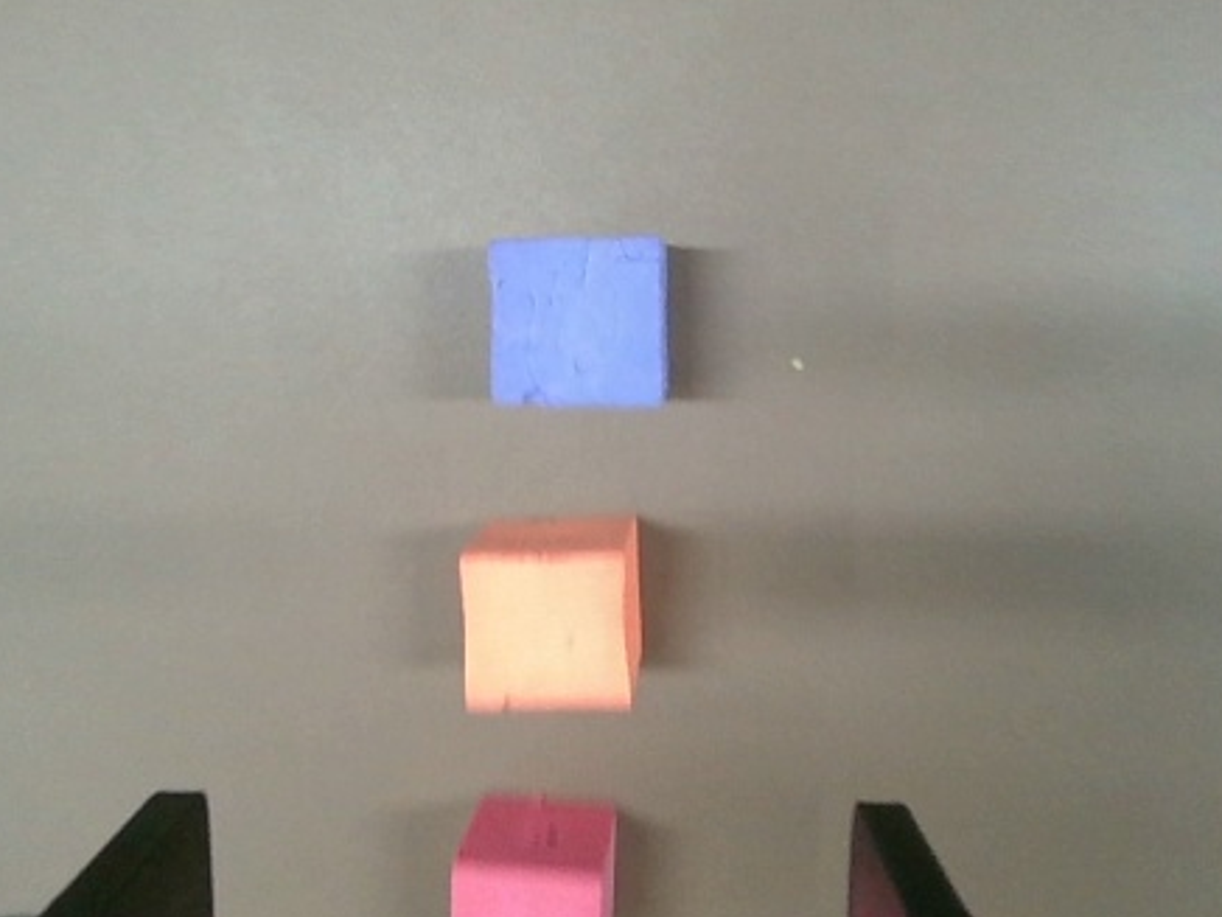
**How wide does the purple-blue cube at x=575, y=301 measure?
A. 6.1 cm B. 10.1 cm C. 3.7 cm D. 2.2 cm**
A.

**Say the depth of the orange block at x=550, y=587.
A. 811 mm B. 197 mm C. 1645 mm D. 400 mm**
D.

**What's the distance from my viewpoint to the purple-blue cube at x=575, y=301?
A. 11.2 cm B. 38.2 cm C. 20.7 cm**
B.

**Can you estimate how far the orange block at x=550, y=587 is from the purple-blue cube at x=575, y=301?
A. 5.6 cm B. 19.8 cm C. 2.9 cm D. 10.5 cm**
D.

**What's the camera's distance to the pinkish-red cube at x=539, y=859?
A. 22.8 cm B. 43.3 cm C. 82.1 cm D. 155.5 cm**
B.

